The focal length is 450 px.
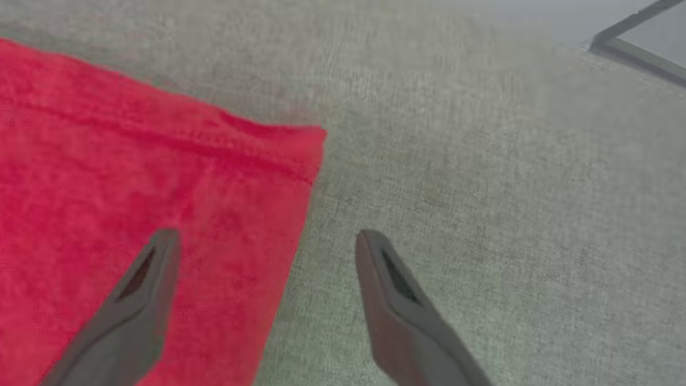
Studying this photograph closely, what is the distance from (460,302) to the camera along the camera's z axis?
142mm

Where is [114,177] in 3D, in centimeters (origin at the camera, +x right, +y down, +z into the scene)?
(-6.9, -0.5, 12.5)

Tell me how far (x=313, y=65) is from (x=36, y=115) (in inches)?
3.52

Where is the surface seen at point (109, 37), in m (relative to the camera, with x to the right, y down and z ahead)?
(-0.074, -0.050, 0.132)

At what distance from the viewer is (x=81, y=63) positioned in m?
0.128

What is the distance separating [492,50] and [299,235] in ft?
0.317

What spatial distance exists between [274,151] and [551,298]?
98mm

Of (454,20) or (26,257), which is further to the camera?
(454,20)

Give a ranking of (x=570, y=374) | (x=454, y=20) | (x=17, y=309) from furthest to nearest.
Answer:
(x=454, y=20) → (x=570, y=374) → (x=17, y=309)

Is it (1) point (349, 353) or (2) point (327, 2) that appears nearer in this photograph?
(1) point (349, 353)

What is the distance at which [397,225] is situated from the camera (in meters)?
0.142

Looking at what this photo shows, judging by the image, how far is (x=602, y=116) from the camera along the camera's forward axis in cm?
17.2

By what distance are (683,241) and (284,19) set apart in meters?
0.154

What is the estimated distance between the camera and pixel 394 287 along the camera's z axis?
95 millimetres

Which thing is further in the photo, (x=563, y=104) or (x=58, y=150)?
(x=563, y=104)

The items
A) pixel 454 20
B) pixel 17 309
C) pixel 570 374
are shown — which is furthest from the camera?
pixel 454 20

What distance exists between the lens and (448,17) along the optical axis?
0.168 m

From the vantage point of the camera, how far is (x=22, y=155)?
0.396 ft

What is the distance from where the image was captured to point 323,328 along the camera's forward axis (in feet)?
0.425

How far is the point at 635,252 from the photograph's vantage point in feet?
0.531

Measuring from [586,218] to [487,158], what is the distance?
0.038 m

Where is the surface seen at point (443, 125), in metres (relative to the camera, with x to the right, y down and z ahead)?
(0.032, -0.022, 0.154)

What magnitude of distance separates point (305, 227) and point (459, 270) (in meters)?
0.049
